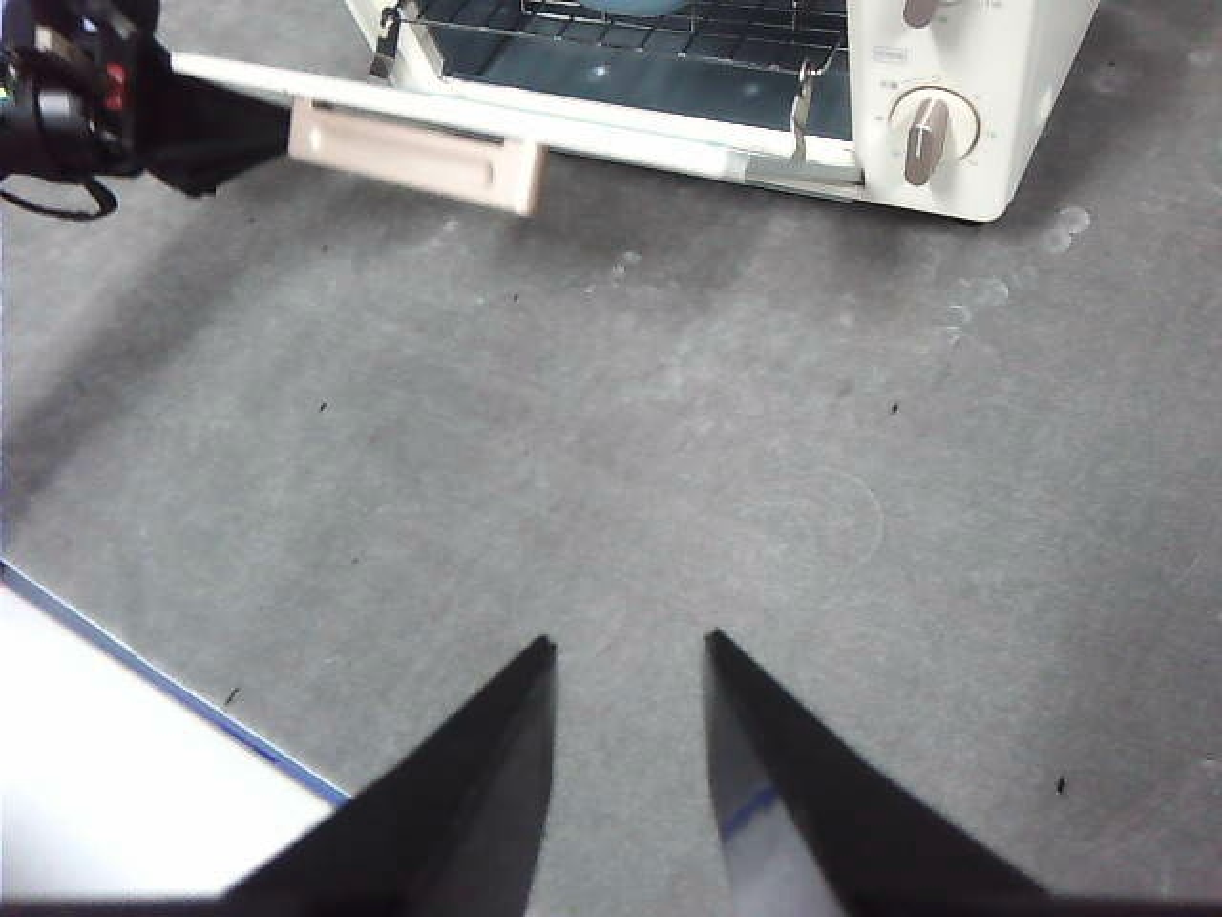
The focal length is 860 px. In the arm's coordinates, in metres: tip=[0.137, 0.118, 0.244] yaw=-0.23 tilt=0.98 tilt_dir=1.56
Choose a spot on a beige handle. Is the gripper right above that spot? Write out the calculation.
Beige handle: pixel (489, 172)
Spot straight below the gripper: (817, 878)
Gap right in the picture ≈ -0.103 m
Gap up in the picture ≈ 0.276 m
Picture right, in the arm's axes = (cos(yaw), sin(yaw)) = (cos(-0.23), sin(-0.23)) = (0.974, -0.228)
Picture up, in the arm's axes = (-sin(yaw), cos(yaw)) = (0.228, 0.974)
Move = gap right * picture right + gap up * picture up = -0.103 * (0.974, -0.228) + 0.276 * (0.228, 0.974) = (-0.037, 0.292) m
New position = tip + move = (0.137, 0.118) + (-0.037, 0.292) = (0.100, 0.410) m
Length of the move = sqrt((-0.037)^2 + 0.292^2) = 0.294 m
Lined up (within 0.02 m)? 0.294 >= 0.02, so no
